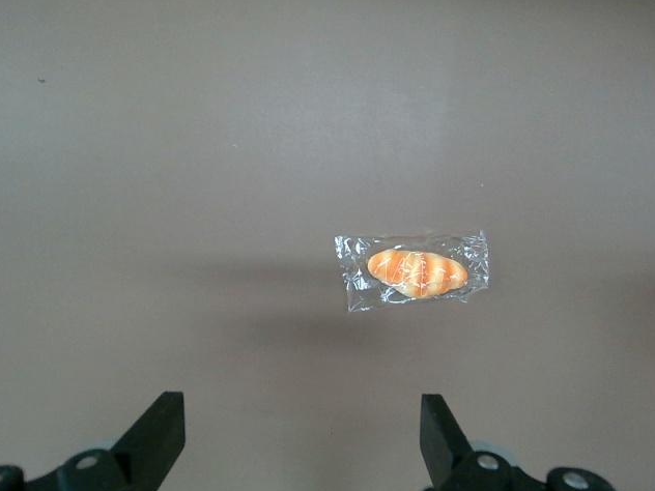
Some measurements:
- range to the roll at [415, 272]: 20.4 inches.
- range the spot at pixel [477, 374] to the spot at pixel [546, 117]: 14.3 inches.
- the spot at pixel [134, 168] distance from lens: 20.8 inches.
- the spot at pixel [322, 33] distance to camera: 20.0 inches.
- camera-to-spot at pixel [400, 13] distance: 19.8 inches.
- estimated depth of the spot at pixel [542, 92]: 20.4 inches.
- camera range to the spot at pixel [477, 374]: 22.5 inches.
